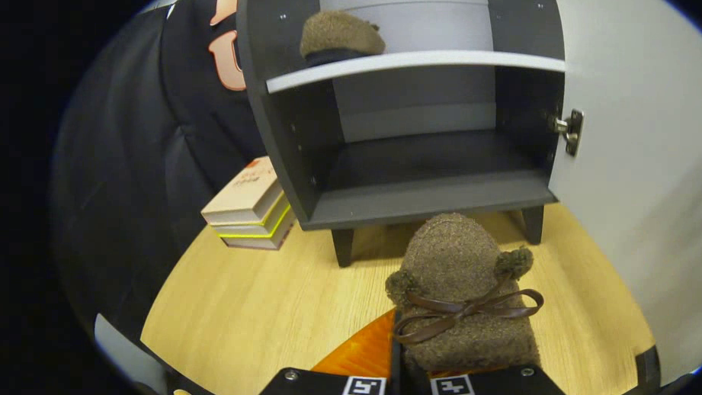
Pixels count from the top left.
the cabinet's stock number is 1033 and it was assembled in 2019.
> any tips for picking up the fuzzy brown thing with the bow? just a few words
grip gently, avoid snagging the bow
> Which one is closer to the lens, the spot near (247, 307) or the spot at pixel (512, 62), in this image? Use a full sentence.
Of the spot near (247, 307) and the spot at pixel (512, 62), the camera is closer to the spot at pixel (512, 62).
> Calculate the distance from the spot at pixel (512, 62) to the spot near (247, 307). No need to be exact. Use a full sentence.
The estimated distance from the spot near (247, 307) to the spot at pixel (512, 62) is 511 millimeters.
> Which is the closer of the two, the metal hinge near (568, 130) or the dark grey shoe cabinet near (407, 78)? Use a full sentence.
Comparing the metal hinge near (568, 130) with the dark grey shoe cabinet near (407, 78), the nearer to the camera is the metal hinge.
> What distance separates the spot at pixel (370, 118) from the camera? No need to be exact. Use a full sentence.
The camera sees the spot at pixel (370, 118) at a depth of 499 millimeters.
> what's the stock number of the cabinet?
it's 1033
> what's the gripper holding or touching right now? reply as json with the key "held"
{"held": "a fuzzy brown knit item with a dark brown bow and pom-poms"}
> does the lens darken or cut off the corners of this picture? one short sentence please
yes, the left corners are dark and the view is rounded like a wide fisheye lens.
